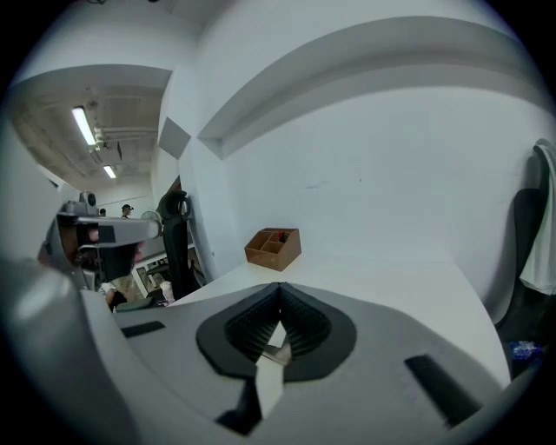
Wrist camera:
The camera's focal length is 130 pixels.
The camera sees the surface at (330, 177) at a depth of 43.8 cm.
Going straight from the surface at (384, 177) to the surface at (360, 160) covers 9.5 cm.
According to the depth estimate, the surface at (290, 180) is 53.7 cm from the camera.
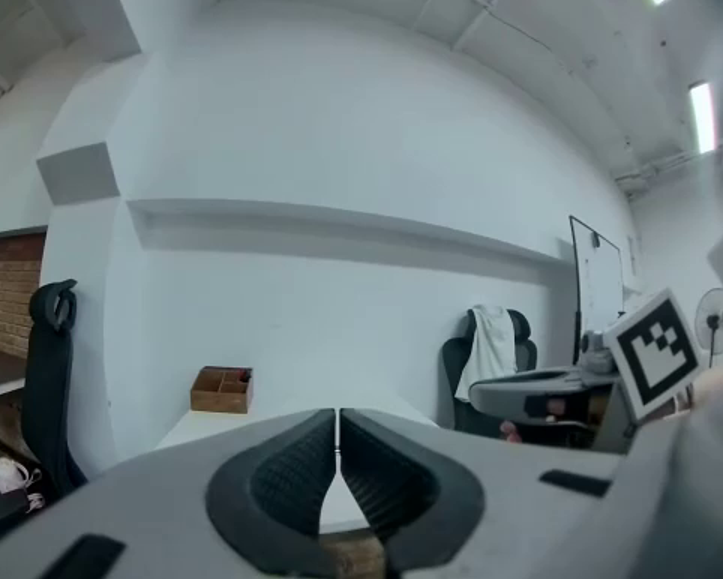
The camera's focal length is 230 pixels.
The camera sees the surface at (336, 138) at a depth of 81.9 cm.
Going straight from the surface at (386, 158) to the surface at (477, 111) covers 86.9 cm.
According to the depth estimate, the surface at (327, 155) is 80.0 cm from the camera.
